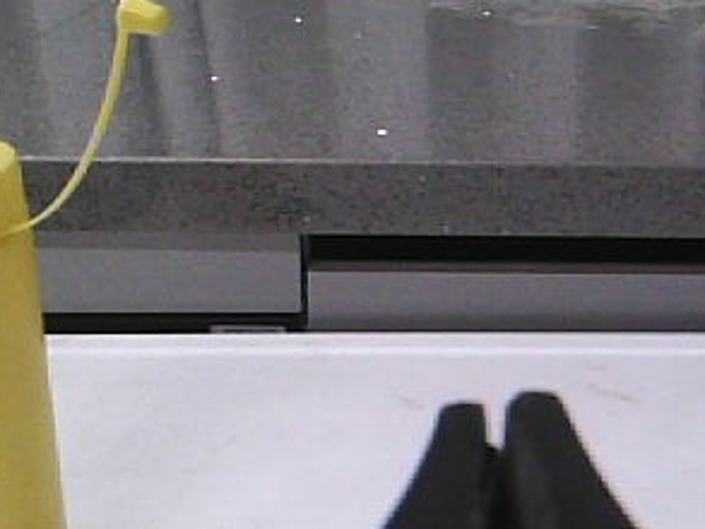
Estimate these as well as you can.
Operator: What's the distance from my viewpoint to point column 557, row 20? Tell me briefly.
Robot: The depth of point column 557, row 20 is 90.7cm.
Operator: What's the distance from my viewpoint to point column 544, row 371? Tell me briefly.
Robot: The depth of point column 544, row 371 is 57.4cm.
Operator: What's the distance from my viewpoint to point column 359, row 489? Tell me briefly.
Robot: The depth of point column 359, row 489 is 49.4cm.
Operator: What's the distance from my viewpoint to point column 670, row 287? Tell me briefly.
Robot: The depth of point column 670, row 287 is 60.7cm.
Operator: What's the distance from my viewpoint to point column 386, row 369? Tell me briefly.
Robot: The depth of point column 386, row 369 is 58.5cm.
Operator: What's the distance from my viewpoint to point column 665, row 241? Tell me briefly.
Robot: The depth of point column 665, row 241 is 61.7cm.
